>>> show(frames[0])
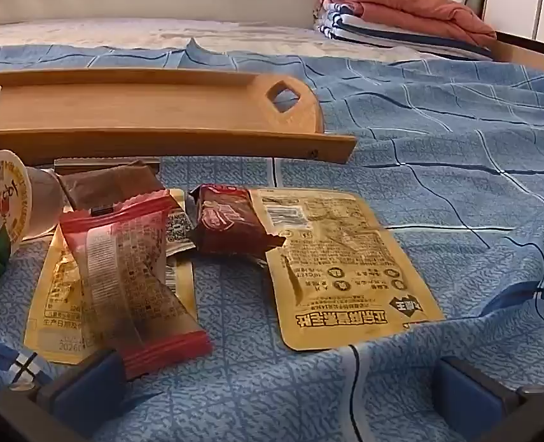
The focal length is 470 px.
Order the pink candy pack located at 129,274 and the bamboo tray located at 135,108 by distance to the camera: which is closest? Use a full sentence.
Between the pink candy pack located at 129,274 and the bamboo tray located at 135,108, the one closer to the camera is the pink candy pack.

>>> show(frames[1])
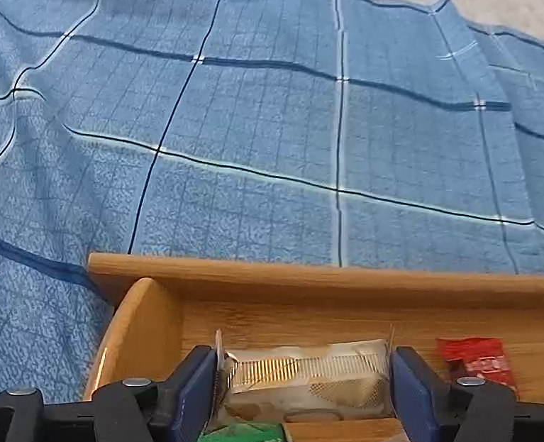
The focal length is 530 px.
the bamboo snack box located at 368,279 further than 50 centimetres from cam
No

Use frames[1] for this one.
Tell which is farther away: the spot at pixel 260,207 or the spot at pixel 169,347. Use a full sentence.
Ranking the spot at pixel 260,207 and the spot at pixel 169,347 by depth, the farther comes out as the spot at pixel 260,207.

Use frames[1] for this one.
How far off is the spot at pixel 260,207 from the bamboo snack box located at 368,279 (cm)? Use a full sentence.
The bamboo snack box located at 368,279 and the spot at pixel 260,207 are 8.0 centimetres apart.

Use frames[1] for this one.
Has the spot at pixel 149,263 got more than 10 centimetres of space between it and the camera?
Yes

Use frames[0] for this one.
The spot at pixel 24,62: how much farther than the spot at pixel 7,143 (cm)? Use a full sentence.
Behind the spot at pixel 7,143, at a greater camera distance, sits the spot at pixel 24,62, by 37.0 centimetres.

